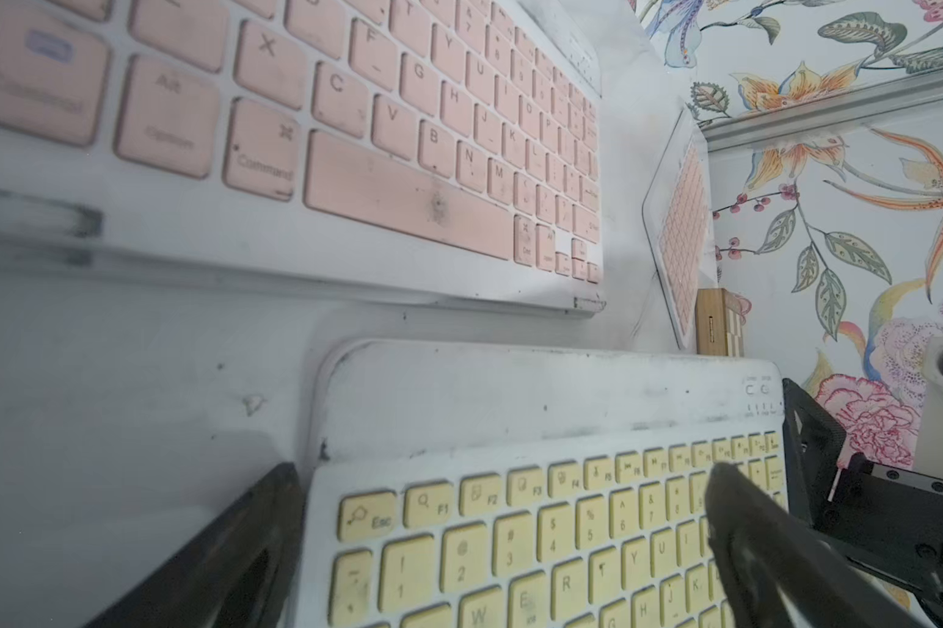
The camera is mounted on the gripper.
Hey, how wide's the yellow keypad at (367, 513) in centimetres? 1.3 centimetres
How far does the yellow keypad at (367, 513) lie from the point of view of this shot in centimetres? 10.1 centimetres
